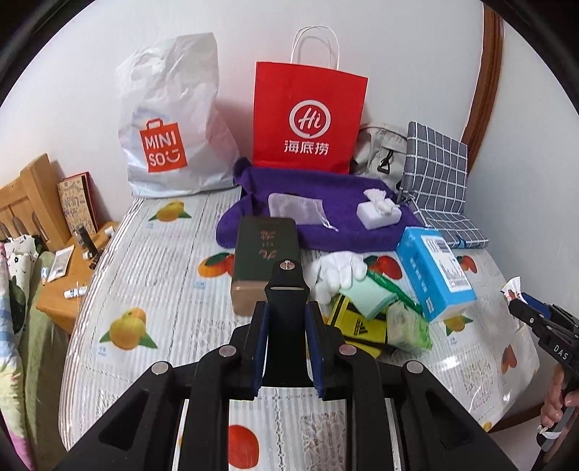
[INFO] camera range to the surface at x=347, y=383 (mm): 65
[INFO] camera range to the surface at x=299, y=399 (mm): 202
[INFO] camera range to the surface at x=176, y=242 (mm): 338
